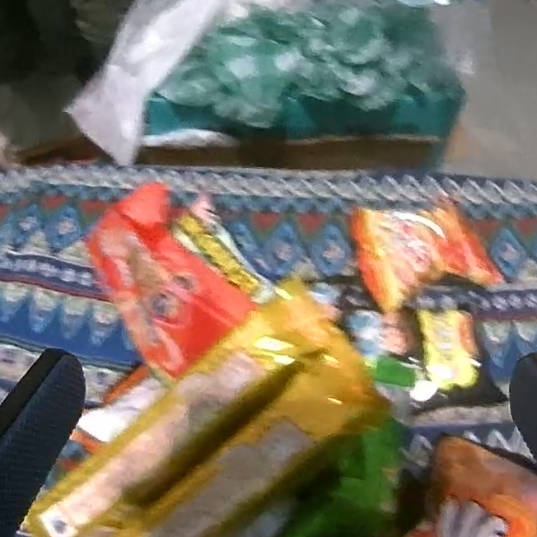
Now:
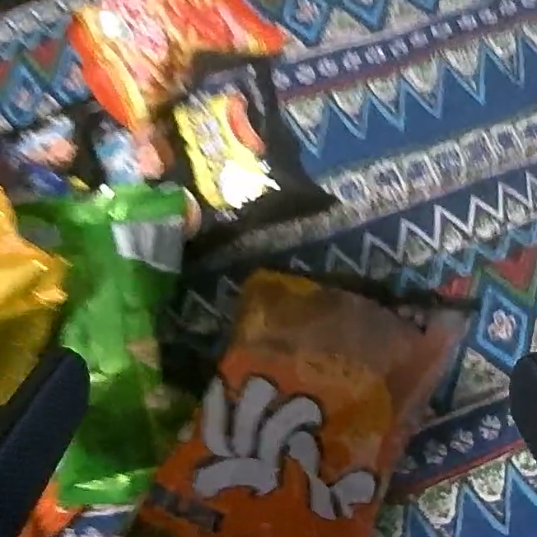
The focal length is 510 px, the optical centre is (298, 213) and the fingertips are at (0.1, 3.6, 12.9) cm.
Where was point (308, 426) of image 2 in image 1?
[500, 532]
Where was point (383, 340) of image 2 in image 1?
out of view
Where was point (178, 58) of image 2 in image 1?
[431, 273]
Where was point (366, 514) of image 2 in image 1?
out of view
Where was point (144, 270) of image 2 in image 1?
[392, 420]
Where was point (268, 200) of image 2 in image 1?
[469, 390]
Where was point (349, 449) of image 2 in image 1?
out of view
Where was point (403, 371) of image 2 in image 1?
out of view
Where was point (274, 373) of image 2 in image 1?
[481, 500]
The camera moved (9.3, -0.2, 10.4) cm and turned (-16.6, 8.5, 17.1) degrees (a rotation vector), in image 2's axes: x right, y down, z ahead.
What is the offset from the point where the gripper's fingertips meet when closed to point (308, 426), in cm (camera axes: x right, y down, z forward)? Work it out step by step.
Match in image 1: (500, 532)
Lens distortion: too large to triangulate
Depth by eye ~ 13.9 cm
Right of the camera ~ 0.3 cm
Down from the camera ~ 6.2 cm
From the fingertips = (right, down, depth) - fingertips = (0.3, 6.2, 13.9) - (0.1, 3.6, 12.9) = (0.2, 2.6, 1.0) cm
Would the fingertips close on that exact spot? no
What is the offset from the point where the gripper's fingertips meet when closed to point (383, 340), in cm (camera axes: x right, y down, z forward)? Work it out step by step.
Match in image 1: out of view, so can't triangulate
Depth by eye ~ 16.6 cm
Right of the camera ~ 2.9 cm
Down from the camera ~ 4.3 cm
From the fingertips = (right, down, depth) - fingertips = (2.9, 4.3, 16.6) - (0.1, 3.6, 12.9) = (2.8, 0.7, 3.7) cm
Would the fingertips close on that exact spot? no
